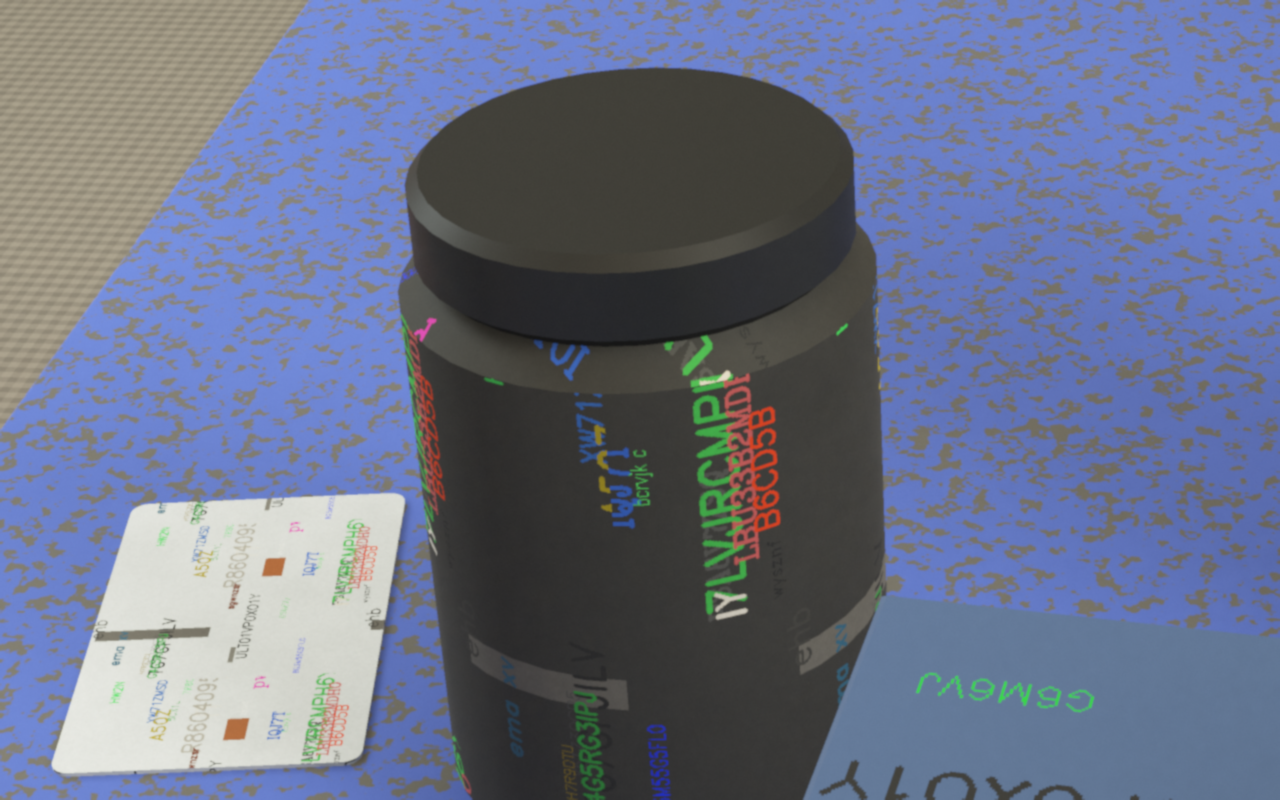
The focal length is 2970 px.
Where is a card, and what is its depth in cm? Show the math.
Position in the image: (236, 638)
Opposite edges: (91, 640), (383, 628)
Size in pixels = √((383 - 91)² + (640 - 628)²) = 292 px
True size ≈ 5.4 cm
Distance = focal length · true size / size in pixels = 2970 · 5.4 / 292 = 54.9 cm
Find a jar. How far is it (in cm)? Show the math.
Position in the image: (645, 433)
Opposite edges: (416, 442), (881, 428)
Size in pixels = √((881 - 416)² + (442 - 428)²) = 465 px
True size ≈ 7.1 cm
Distance = focal length · true size / size in pixels = 2970 · 7.1 / 465 = 45.3 cm
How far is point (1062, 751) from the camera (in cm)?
31.0
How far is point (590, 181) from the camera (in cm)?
44.0
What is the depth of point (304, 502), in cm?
58.1
